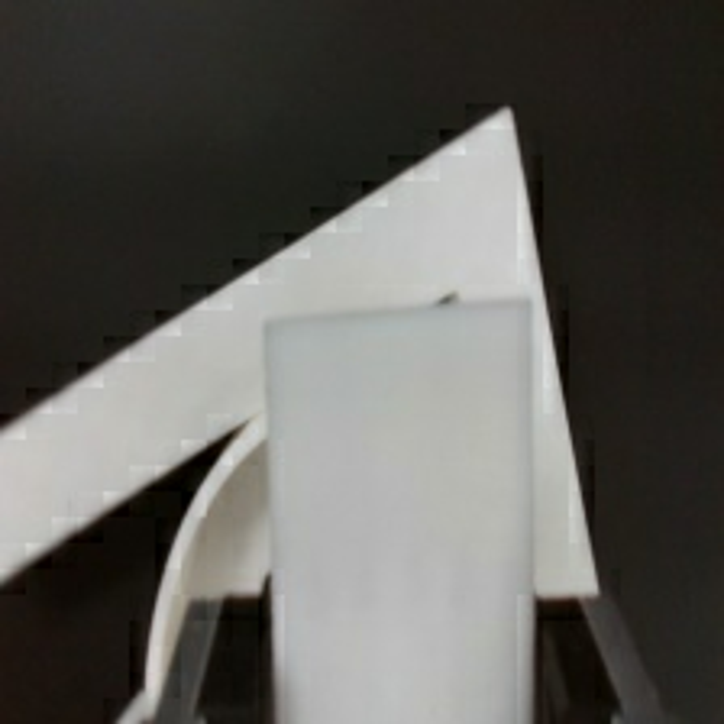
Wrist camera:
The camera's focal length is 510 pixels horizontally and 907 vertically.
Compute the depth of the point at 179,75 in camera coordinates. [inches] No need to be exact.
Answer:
roughly 6 inches
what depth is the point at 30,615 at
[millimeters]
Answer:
roughly 172 millimeters
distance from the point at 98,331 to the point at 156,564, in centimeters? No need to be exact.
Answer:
roughly 5 centimeters
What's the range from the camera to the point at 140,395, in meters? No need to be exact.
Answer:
roughly 0.13 meters
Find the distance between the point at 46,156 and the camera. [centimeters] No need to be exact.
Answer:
roughly 16 centimeters
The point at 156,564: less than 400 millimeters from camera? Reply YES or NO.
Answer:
YES
